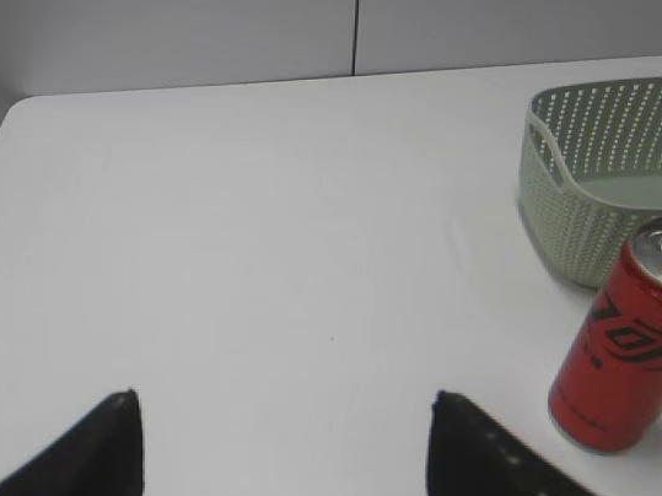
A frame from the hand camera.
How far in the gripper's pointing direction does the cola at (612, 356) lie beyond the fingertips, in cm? 17.2 cm.
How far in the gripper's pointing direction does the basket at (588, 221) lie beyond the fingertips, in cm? 29.0 cm.
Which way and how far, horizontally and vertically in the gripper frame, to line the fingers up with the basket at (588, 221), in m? Right 0.205 m and down 0.033 m.
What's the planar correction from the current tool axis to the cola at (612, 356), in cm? Right 16.7 cm and down 7.1 cm.
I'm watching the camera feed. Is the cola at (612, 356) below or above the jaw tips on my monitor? Above.
